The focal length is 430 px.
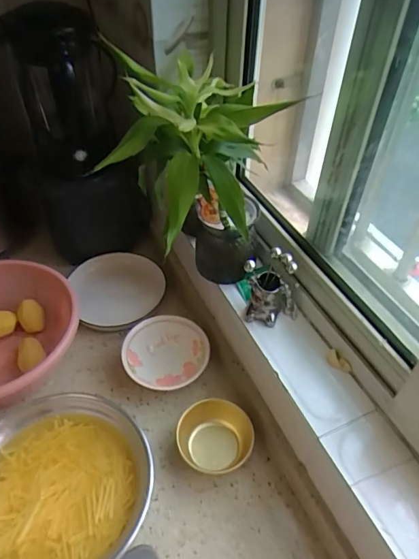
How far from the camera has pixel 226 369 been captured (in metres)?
0.754

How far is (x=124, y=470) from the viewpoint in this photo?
606 mm

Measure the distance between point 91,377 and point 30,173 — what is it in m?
0.444

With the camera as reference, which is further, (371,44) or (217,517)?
(217,517)

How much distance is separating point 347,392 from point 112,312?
1.606 feet

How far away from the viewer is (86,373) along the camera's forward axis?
777 millimetres

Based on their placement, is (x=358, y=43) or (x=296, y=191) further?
(x=296, y=191)

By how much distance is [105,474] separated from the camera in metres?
0.605

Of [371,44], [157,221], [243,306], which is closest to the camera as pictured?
[371,44]

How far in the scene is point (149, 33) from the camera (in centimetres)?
75.4

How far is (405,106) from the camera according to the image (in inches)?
24.92

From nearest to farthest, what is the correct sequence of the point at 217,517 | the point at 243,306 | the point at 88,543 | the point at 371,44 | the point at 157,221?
the point at 371,44 < the point at 88,543 < the point at 217,517 < the point at 243,306 < the point at 157,221

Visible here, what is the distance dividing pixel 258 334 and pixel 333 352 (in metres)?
0.116

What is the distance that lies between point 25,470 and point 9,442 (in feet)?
0.162

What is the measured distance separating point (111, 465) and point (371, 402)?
0.372m

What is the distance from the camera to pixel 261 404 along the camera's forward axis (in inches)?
26.85

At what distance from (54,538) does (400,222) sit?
0.748 meters

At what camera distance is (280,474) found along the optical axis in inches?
26.03

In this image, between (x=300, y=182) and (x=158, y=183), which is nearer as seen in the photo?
(x=158, y=183)

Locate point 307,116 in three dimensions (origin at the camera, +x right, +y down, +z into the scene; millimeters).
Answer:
(195, -322, 855)

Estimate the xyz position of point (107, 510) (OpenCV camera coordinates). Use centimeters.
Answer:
(-13.4, 30.5, 56.8)

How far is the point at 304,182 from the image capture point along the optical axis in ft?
3.141

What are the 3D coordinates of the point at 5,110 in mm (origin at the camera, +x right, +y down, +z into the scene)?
(-418, -346, 888)
